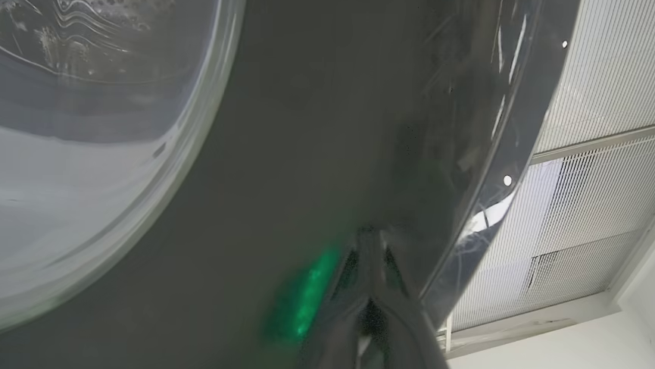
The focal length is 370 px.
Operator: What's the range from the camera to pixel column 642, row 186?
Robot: 69.8 inches
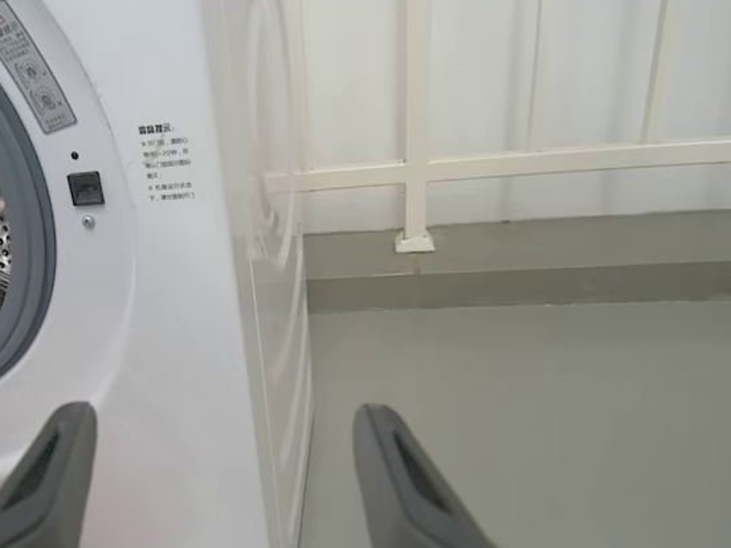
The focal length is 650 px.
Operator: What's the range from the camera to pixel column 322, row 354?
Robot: 42.4 inches
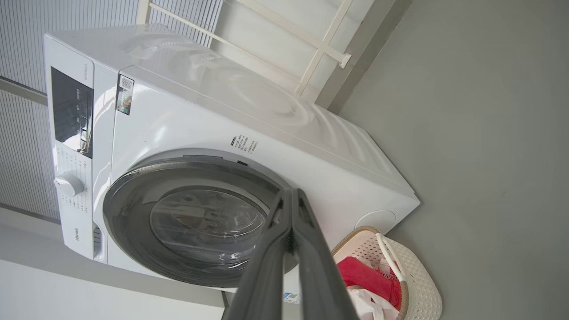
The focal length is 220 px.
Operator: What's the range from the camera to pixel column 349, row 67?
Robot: 41.4 inches
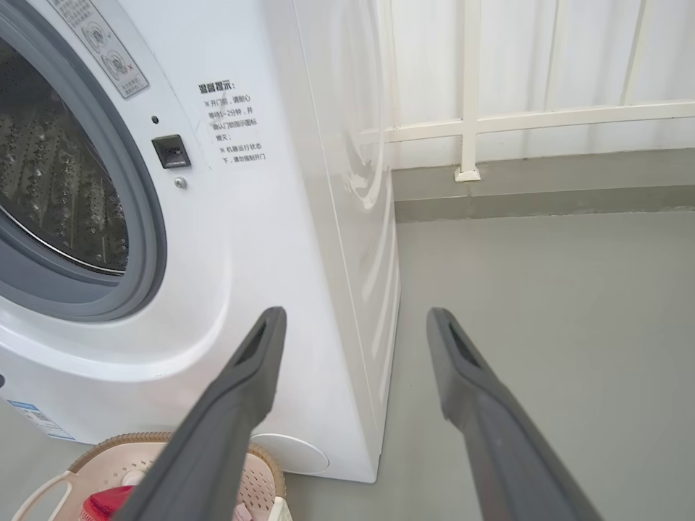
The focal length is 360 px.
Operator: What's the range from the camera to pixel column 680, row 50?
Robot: 32.2 inches
